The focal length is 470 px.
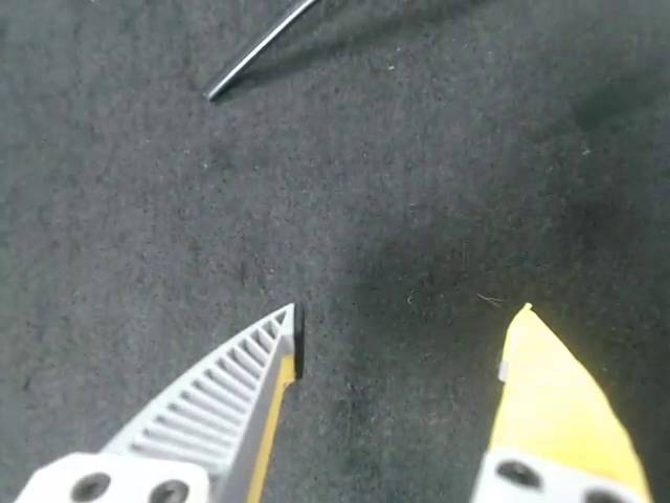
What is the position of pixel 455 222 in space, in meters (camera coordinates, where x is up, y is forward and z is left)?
(0.007, 0.154, -0.043)

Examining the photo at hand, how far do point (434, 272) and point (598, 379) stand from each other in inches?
2.44

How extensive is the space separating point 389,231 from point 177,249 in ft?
0.232

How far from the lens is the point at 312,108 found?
0.512 feet

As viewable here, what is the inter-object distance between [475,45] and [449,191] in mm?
47

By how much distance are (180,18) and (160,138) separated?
0.040 m

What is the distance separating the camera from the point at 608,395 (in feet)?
0.502

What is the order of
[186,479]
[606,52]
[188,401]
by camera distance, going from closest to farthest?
[186,479]
[188,401]
[606,52]

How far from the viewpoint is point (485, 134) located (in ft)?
0.503

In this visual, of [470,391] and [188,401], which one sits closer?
[188,401]

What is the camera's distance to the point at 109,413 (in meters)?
0.161

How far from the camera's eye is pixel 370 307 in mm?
156

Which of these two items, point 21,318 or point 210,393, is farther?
point 21,318

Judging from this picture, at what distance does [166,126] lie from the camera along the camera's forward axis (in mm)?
159

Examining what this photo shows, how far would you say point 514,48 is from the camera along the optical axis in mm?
153

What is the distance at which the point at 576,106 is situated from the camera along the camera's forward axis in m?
0.152

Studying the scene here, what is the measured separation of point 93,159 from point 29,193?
0.025 metres

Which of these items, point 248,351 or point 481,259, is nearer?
point 248,351

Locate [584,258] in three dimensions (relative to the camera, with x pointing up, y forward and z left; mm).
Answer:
(-4, 153, -83)

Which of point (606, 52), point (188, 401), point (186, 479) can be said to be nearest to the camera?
point (186, 479)

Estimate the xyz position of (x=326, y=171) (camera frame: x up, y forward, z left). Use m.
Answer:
(0.024, 0.156, -0.001)

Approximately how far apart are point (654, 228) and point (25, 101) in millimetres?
211

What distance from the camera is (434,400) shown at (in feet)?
0.510
